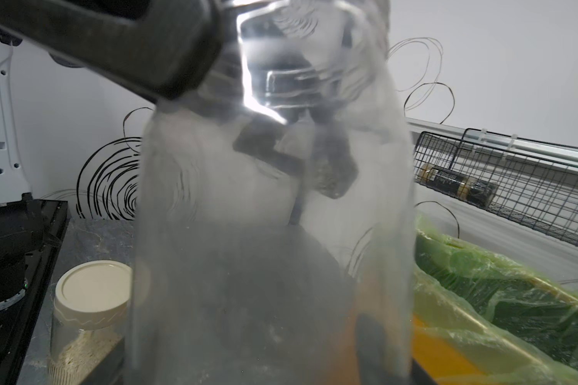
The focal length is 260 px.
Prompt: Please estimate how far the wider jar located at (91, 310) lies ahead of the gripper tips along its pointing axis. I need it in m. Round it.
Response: 0.11 m or so.

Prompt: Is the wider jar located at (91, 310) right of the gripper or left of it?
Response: Left, that's it.

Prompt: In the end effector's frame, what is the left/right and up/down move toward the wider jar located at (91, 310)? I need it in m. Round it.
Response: You'd move 0.17 m to the left and 0.14 m down.

